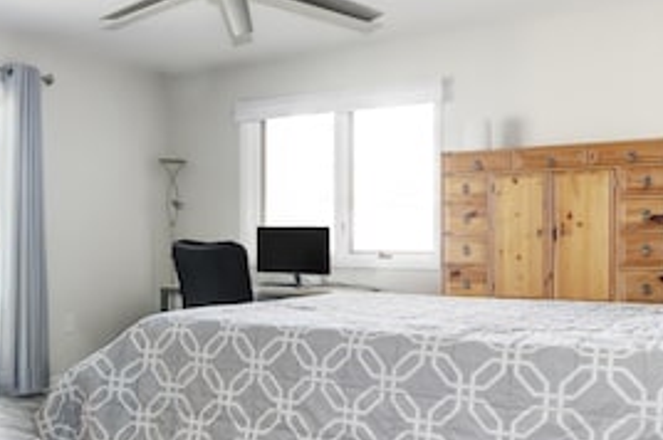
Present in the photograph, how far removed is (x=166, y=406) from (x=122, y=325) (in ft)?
11.5

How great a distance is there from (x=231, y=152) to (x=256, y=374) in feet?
12.6

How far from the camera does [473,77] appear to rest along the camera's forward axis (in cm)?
509

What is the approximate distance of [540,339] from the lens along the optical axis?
2.09 metres

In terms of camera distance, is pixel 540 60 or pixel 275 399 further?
pixel 540 60

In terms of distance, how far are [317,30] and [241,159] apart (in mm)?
1243

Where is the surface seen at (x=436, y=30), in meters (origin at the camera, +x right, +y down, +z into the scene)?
(0.64, -1.20, 5.19)

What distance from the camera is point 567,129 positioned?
484 centimetres

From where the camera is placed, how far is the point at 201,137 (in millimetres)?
6091

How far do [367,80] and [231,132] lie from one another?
1165mm

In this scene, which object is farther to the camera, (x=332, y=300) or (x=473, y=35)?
(x=473, y=35)

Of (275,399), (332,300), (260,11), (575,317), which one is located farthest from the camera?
(260,11)

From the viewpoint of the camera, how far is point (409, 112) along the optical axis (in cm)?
537

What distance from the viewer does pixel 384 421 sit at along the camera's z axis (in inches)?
82.7

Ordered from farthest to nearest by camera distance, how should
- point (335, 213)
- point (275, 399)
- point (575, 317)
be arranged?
point (335, 213) → point (575, 317) → point (275, 399)

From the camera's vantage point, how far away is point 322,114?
565 cm

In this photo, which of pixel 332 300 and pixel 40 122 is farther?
pixel 40 122

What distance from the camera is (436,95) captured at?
519 cm

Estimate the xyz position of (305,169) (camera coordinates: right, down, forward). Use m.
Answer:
(-0.21, -0.36, 5.76)

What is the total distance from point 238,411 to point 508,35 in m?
3.47

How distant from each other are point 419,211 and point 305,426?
3254 mm

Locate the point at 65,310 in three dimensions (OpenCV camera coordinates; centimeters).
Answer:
(-185, 63, 520)

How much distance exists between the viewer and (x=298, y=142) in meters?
5.79
